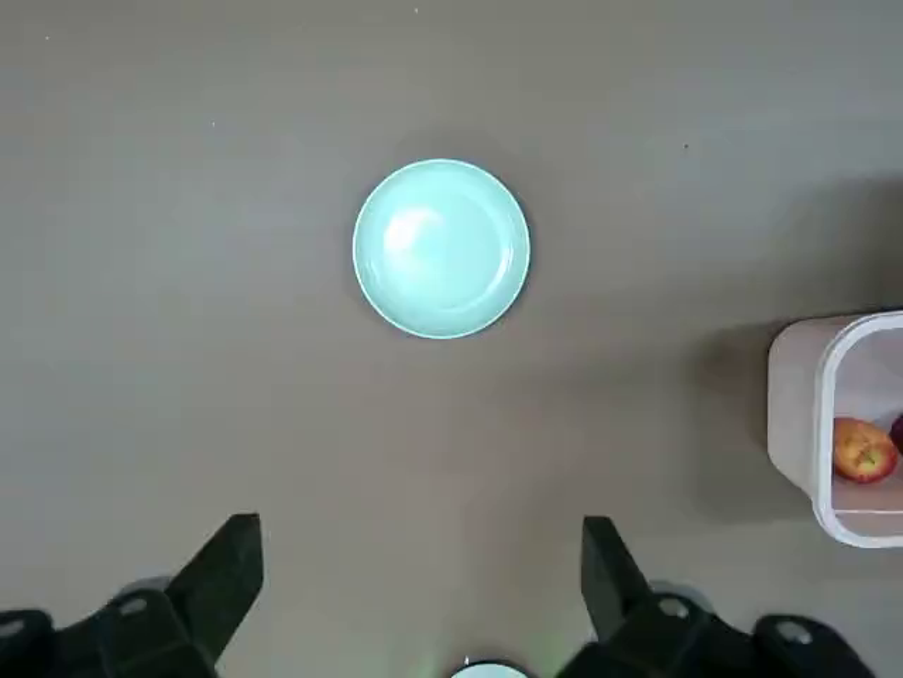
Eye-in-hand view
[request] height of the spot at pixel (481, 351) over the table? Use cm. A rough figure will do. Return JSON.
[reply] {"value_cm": 0}
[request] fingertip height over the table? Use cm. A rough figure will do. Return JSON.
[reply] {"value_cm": 51}
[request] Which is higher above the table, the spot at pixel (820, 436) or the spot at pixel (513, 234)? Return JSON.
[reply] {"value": "spot at pixel (820, 436)"}
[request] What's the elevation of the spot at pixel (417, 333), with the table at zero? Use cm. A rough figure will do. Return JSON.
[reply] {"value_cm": 2}
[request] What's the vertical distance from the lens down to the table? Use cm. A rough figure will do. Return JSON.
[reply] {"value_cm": 65}
